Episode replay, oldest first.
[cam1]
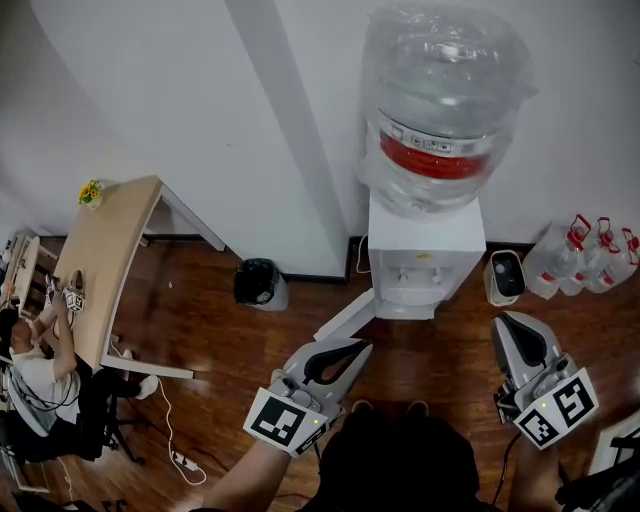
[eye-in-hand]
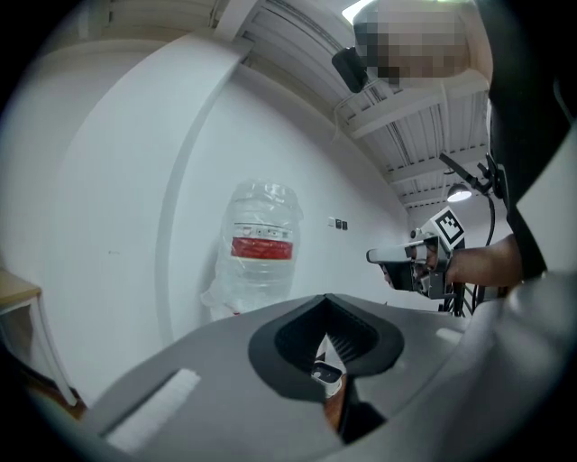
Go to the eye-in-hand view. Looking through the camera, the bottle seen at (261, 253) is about 38.3 centimetres away.
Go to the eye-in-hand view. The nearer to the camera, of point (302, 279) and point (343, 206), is point (302, 279).
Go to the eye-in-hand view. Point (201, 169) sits 65.6 centimetres from the camera.
